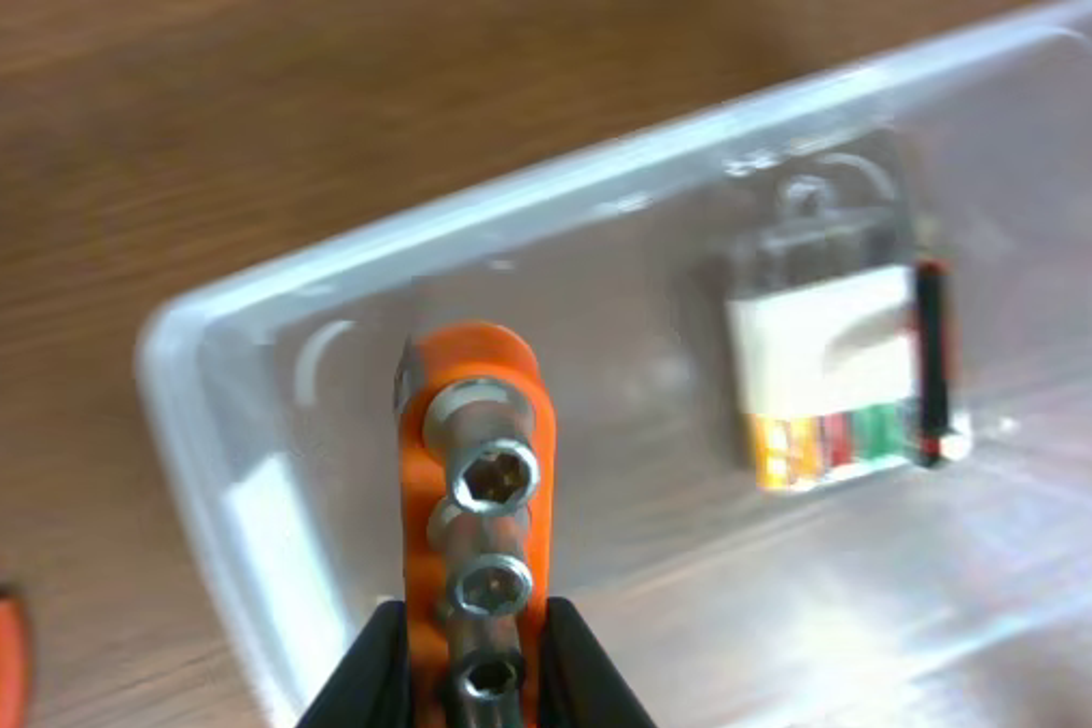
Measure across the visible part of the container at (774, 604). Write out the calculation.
True size ≈ 28.3 cm
Opposite edges: (627, 138), (819, 712)
Size in the image = √((819 − 627)² + (712 − 138)²) = 605 px
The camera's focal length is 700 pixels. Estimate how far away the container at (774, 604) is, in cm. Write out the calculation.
Distance from the camera = focal length × true size / size in the image = 700 × 28.3 / 605 = 32.7 cm
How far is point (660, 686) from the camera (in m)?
0.325
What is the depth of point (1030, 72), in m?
0.309
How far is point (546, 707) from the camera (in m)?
0.082
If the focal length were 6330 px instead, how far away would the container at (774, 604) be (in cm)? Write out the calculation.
Distance from the camera = focal length × true size / size in the image = 6330 × 28.3 / 605 = 296.1 cm
